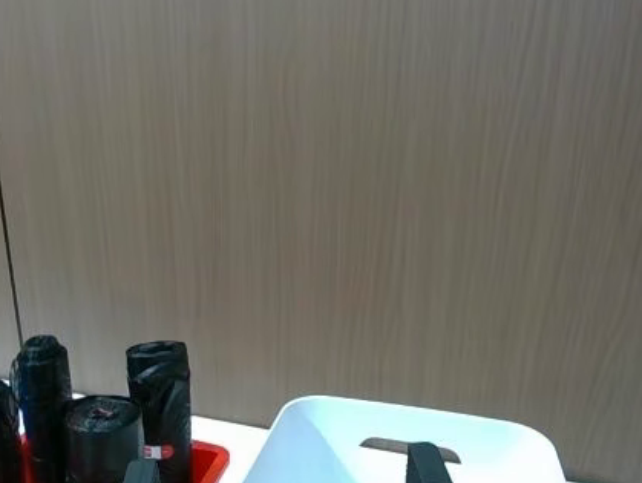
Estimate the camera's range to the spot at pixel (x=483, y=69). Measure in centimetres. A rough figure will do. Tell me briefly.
The spot at pixel (x=483, y=69) sits 50 centimetres from the camera.
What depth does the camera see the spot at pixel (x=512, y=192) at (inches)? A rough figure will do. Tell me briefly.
Looking through the camera, the spot at pixel (x=512, y=192) is about 20 inches away.
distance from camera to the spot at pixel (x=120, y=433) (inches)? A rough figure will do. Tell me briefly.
The spot at pixel (x=120, y=433) has a depth from the camera of 13 inches.
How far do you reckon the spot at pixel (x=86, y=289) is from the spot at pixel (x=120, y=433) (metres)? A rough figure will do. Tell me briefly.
The distance from the spot at pixel (x=86, y=289) to the spot at pixel (x=120, y=433) is 0.36 metres.
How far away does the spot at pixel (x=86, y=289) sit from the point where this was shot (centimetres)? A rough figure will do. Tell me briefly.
From the viewpoint of this photo, the spot at pixel (x=86, y=289) is 65 centimetres away.
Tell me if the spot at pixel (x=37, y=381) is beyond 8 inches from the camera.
Yes.
